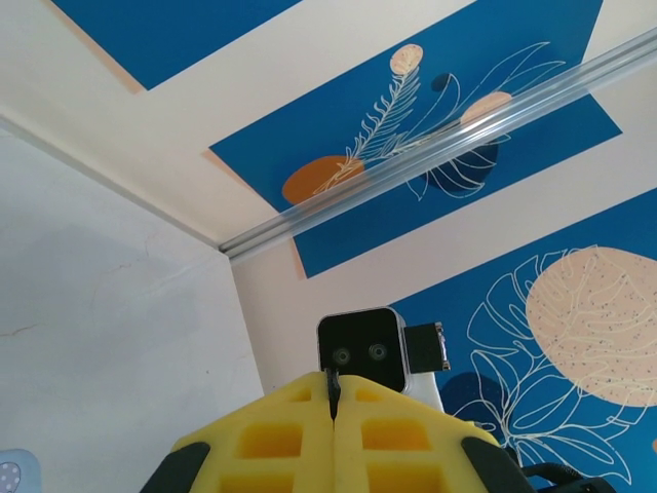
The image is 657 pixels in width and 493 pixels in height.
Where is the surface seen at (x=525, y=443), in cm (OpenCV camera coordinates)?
(29.1, 29.6, 59.4)

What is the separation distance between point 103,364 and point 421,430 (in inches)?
16.56

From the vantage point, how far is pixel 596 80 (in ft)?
2.445

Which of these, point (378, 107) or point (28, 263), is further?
point (378, 107)

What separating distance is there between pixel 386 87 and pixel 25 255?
1.673 ft

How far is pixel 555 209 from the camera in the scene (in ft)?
2.295

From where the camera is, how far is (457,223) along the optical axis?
74.3cm

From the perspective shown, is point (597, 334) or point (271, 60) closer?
point (271, 60)

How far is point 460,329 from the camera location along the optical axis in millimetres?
678

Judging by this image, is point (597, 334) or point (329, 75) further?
point (597, 334)

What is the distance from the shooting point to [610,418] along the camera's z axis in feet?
1.883

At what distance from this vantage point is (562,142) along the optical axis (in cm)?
73.6

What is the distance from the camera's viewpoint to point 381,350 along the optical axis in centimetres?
18.8

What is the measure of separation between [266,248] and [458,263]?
382 mm

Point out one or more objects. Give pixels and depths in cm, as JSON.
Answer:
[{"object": "key", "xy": [333, 399], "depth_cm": 7.8}, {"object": "metal rail", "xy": [431, 154], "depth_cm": 78.8}]

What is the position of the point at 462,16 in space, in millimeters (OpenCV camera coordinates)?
(183, -312, 550)

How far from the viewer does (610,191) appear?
684mm

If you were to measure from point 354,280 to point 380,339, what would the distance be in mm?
576
